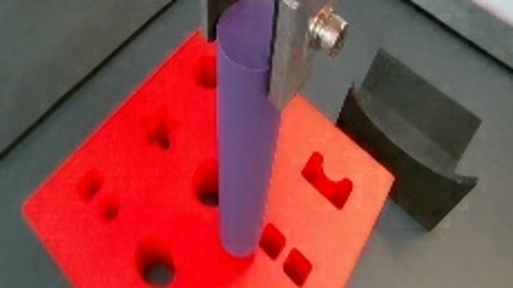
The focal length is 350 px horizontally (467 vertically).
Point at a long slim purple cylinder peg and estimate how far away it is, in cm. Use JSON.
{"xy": [248, 123], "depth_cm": 17.2}
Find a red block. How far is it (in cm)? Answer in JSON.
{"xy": [130, 219], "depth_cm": 28.1}
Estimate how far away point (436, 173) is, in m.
0.302
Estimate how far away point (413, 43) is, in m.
0.459
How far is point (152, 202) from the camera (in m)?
0.289
